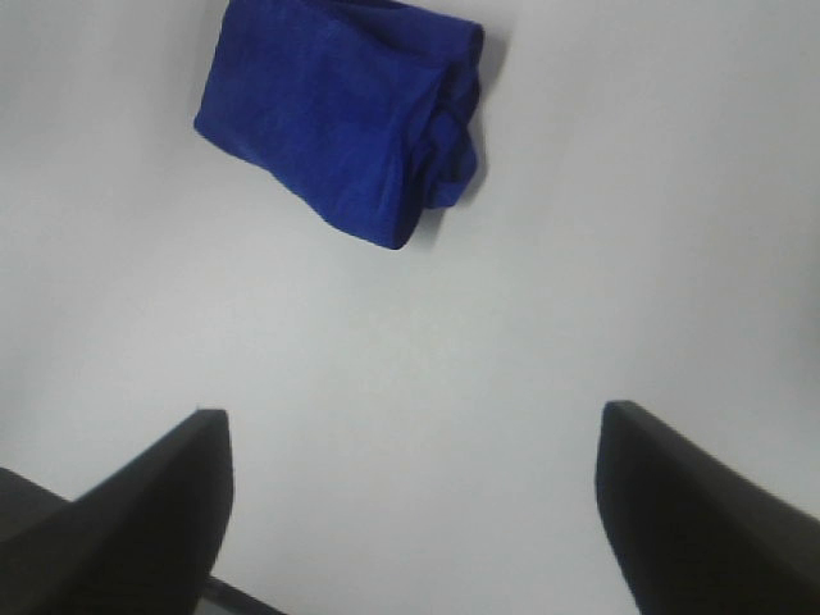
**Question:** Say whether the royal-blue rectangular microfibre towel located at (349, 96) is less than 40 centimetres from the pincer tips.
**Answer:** Yep

